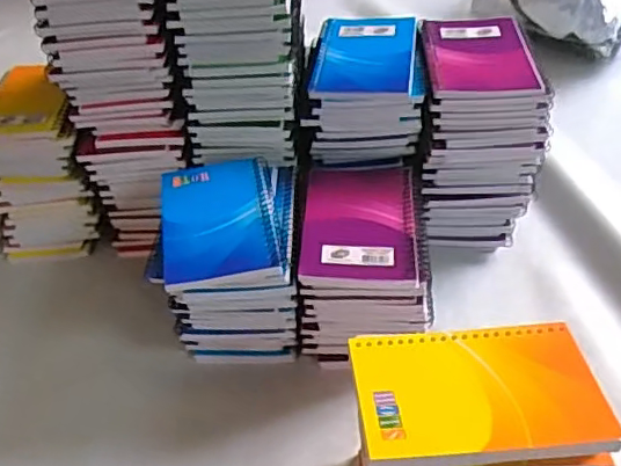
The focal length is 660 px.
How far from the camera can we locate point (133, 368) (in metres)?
0.539

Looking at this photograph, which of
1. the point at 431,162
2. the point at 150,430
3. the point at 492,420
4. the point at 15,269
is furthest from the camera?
the point at 15,269

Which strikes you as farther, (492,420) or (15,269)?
(15,269)

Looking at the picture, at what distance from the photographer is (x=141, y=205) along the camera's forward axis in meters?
0.619

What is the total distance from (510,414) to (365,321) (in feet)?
0.517

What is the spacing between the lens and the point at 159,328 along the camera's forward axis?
0.574 metres

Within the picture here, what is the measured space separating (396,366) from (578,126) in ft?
1.770

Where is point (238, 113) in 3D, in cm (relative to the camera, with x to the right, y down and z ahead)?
(-6.1, -10.1, 55.2)

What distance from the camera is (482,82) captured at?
530 mm

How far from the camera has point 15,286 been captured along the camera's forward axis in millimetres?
610

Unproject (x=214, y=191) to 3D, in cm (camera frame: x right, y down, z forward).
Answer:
(-7.6, -3.3, 52.0)

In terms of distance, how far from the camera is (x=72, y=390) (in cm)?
51.7

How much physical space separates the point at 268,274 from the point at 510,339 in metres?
0.161

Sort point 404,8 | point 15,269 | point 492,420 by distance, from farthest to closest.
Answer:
point 404,8, point 15,269, point 492,420

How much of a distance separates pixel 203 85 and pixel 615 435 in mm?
377

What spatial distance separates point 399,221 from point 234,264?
0.427 ft

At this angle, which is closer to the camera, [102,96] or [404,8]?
[102,96]

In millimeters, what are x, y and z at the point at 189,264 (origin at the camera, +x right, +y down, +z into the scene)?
(-85, 22, 456)

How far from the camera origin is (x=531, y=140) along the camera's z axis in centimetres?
54.4

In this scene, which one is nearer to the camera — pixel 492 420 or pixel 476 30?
pixel 492 420

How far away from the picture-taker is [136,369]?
1.768 feet

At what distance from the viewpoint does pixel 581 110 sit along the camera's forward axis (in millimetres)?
836

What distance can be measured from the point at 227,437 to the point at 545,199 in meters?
0.384
